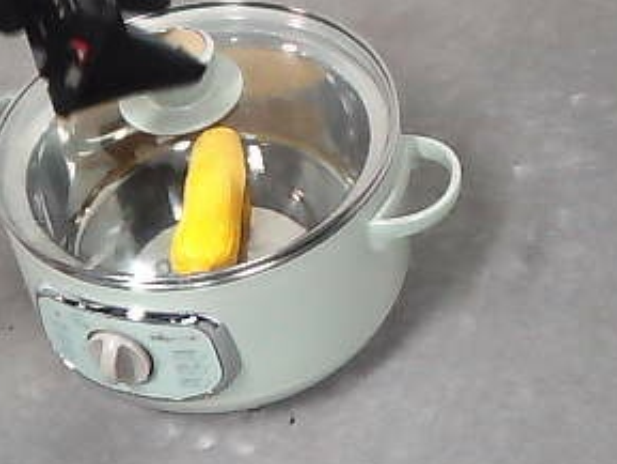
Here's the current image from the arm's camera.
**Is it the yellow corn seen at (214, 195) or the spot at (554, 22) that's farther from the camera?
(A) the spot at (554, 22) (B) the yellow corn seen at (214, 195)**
A

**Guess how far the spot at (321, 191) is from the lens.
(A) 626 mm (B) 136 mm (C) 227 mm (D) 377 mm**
A

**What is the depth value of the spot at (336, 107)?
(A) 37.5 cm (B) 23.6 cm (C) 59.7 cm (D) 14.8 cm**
C

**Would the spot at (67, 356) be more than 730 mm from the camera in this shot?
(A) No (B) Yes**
A

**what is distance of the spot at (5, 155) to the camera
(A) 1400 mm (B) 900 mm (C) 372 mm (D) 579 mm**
D

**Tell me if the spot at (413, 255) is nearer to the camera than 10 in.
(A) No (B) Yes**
A

